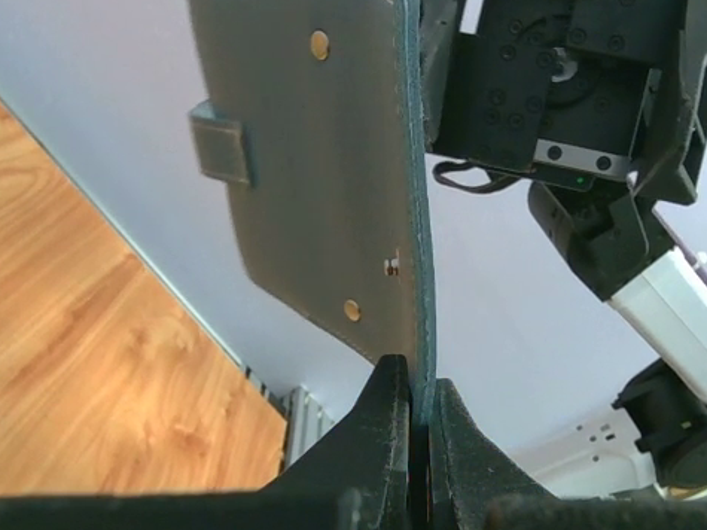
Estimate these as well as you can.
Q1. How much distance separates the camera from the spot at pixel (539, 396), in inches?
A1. Maybe 34.2 inches.

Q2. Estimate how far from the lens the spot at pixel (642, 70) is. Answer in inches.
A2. That's 9.9 inches.

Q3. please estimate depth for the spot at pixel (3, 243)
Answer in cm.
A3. Roughly 52.7 centimetres.

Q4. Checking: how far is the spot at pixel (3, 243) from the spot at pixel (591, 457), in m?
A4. Approximately 0.494 metres.

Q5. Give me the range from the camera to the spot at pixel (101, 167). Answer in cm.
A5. 74.7 centimetres or so.

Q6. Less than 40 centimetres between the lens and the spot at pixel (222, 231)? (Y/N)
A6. N.

